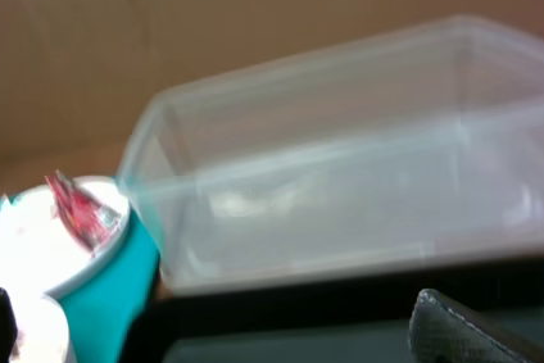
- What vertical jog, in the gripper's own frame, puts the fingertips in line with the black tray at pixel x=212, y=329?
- Move the gripper 15.2 cm down.
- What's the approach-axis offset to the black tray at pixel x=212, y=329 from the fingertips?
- That'd be 13.8 cm.
